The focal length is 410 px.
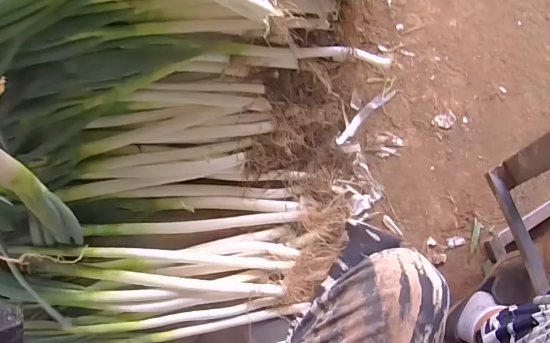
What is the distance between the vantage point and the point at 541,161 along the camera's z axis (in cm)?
43.1

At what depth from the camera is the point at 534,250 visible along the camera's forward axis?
497 mm

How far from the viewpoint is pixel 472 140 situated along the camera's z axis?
2.413ft

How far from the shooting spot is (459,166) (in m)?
0.727
